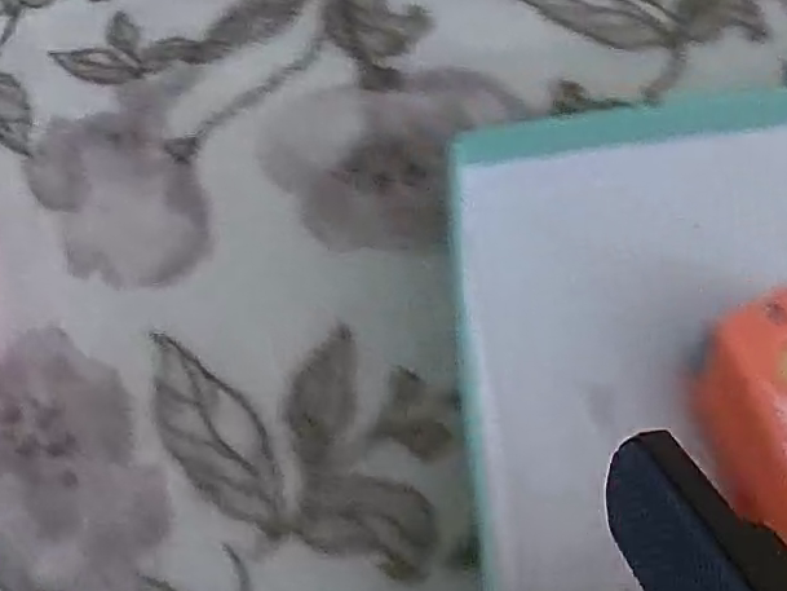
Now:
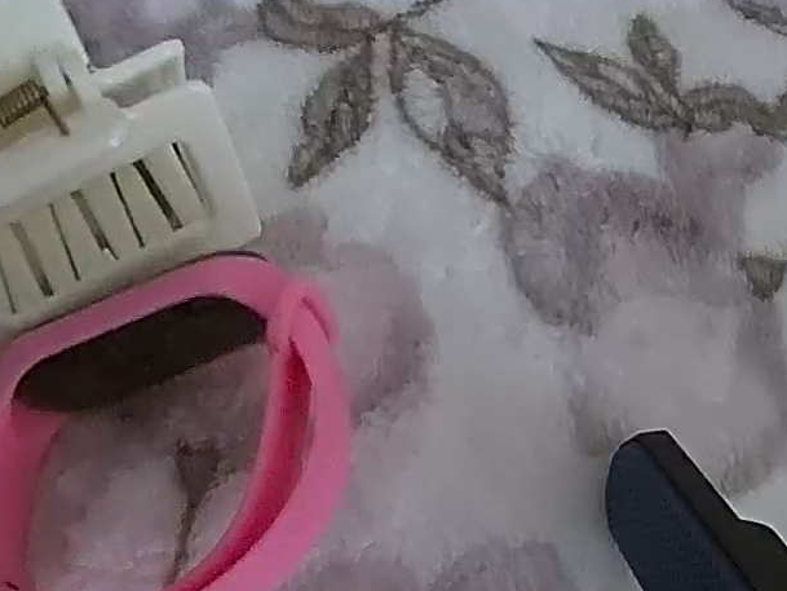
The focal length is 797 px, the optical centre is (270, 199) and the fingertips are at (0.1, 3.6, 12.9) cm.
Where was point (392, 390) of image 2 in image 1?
out of view
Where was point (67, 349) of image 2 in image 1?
out of view
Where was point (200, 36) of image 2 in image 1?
out of view
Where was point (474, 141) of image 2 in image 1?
[11, 124]
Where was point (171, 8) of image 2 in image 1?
out of view
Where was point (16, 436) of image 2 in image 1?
out of view
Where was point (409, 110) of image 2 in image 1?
out of view
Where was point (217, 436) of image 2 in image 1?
out of view
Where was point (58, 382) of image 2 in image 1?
out of view
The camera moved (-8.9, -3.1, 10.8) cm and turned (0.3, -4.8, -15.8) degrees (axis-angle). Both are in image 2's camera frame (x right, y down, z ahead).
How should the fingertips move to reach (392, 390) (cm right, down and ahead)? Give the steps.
In image 1: out of view, so can't triangulate
Depth ≈ 12.1 cm
Right of the camera = (x - centre x) × depth / focal length = (392 - 270) × 12.1 / 797 = 1.9 cm
Down from the camera = (y - centre y) × depth / focal length = (390 - 199) × 12.1 / 797 = 2.9 cm
From the fingertips = (right, down, depth) - fingertips = (1.9, 2.9, 12.1) - (0.1, 3.6, 12.9) = (1.8, -0.7, -0.8) cm
Between the fingers? yes
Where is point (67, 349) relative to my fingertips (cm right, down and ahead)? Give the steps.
In image 1: out of view, so can't triangulate
Depth ≈ 11.2 cm
Right of the camera ≈ -3.0 cm
Down from the camera ≈ 2.2 cm
From the fingertips = (right, down, depth) - fingertips = (-3.0, 2.2, 11.2) - (0.1, 3.6, 12.9) = (-3.1, -1.4, -1.7) cm
Between the fingers? no
